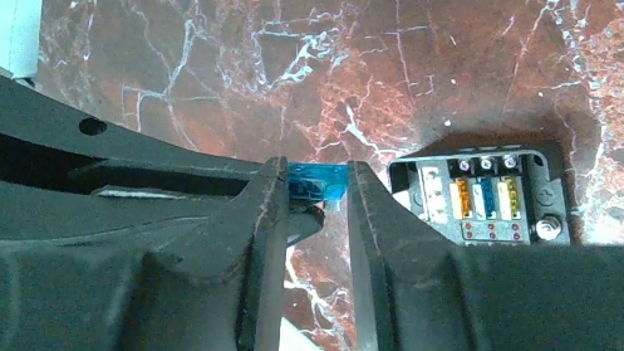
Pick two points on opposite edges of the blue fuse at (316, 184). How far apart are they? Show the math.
Physical span ≈ 1.1 cm
Opposite edges: (316, 200), (318, 163)
Apparent span = √((318 − 316)² + (200 − 163)²) = 37 px
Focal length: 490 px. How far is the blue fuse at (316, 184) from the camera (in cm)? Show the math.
Distance = focal length × physical span ÷ apparent span = 490 × 1.1 ÷ 37 = 14.6 cm
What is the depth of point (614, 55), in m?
0.233
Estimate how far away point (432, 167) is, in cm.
27.0
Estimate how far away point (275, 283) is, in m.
0.108
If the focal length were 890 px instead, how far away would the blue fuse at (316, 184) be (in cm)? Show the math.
Distance = focal length × physical span ÷ apparent span = 890 × 1.1 ÷ 37 = 26.5 cm
